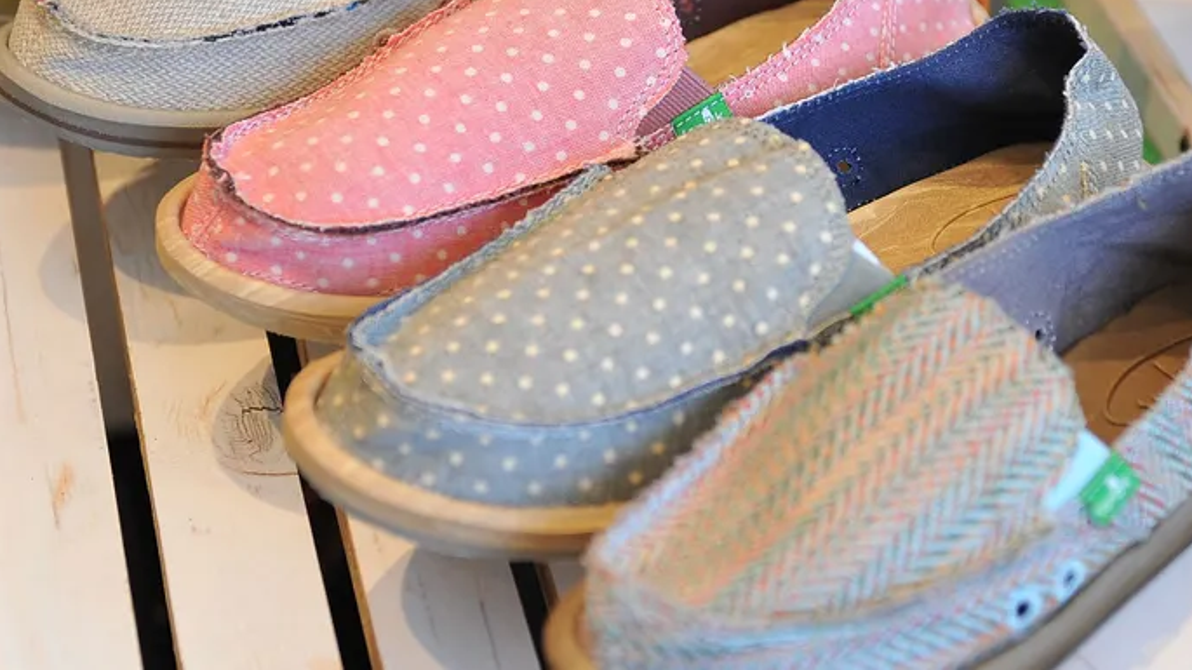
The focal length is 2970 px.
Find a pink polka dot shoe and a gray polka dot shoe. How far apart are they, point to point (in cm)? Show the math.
Pink polka dot shoe: at (564, 89), depth ~ 76.4 cm
Gray polka dot shoe: at (693, 286), depth ~ 69.3 cm
Gap in the image plane ~ 5.7 cm
Depth gap = 76.4 - 69.3 = 7.1 cm
Distance = sqrt(gap in the image plane**2 + depth gap**2) = sqrt(5.7**2 + 7.1**2) = 9.1 cm
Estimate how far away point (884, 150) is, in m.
0.81
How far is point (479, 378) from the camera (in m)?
0.68
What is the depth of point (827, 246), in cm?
70.5
